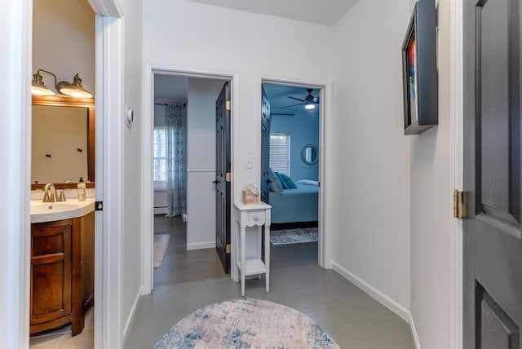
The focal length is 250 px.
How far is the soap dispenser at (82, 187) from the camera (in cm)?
210.7
